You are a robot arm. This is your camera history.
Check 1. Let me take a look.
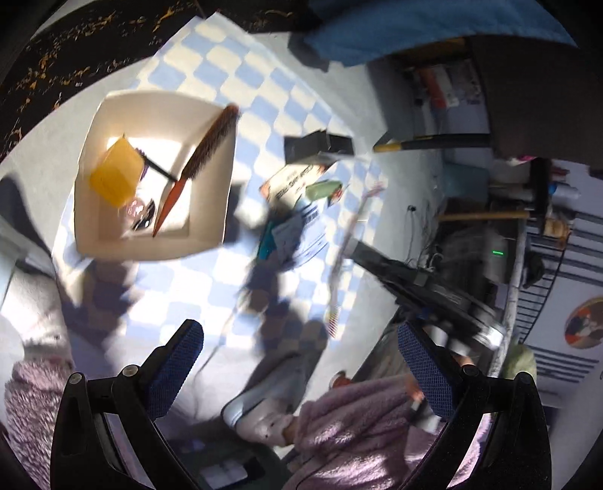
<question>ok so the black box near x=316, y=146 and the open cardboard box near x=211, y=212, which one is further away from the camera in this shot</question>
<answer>The black box</answer>
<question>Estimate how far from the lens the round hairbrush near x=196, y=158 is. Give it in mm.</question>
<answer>207 mm</answer>
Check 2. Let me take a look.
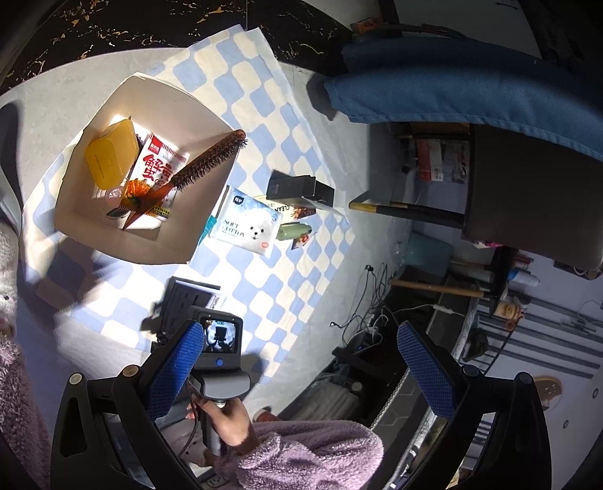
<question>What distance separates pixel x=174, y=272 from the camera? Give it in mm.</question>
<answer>328 mm</answer>
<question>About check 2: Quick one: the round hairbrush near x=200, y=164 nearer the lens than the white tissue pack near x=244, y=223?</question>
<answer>Yep</answer>
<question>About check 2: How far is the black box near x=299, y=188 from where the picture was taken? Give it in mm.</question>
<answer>365 mm</answer>
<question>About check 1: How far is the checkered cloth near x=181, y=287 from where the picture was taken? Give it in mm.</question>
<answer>319 mm</answer>
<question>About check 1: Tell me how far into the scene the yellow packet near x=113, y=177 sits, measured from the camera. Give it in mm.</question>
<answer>169 mm</answer>
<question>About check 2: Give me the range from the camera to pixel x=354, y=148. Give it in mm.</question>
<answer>633 mm</answer>
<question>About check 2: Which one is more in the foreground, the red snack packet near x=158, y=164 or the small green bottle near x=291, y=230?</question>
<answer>The red snack packet</answer>
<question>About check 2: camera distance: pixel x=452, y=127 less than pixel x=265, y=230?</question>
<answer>Nope</answer>
